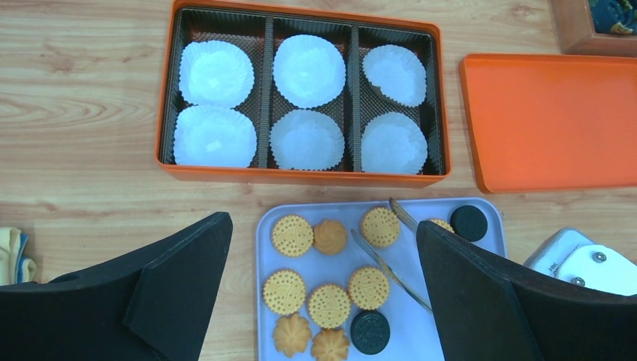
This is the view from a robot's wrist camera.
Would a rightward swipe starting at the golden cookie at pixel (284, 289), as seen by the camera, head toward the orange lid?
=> yes
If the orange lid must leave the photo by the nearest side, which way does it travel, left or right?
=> right
